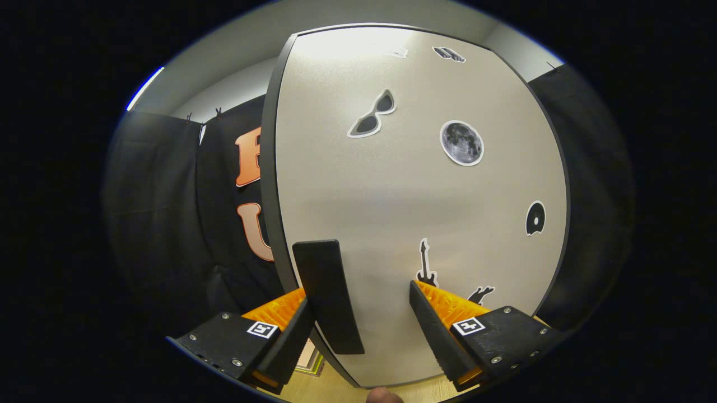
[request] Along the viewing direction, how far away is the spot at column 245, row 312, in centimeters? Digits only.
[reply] 64.3
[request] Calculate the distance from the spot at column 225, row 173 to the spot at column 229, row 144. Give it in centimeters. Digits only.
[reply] 17.1
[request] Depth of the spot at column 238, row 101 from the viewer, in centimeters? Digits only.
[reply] 72.0
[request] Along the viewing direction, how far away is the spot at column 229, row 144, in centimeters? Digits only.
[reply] 66.9
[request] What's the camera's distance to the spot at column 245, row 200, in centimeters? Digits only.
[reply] 66.1
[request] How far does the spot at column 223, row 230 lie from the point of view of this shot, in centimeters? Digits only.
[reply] 67.5
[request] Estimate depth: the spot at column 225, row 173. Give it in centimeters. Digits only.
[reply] 67.1
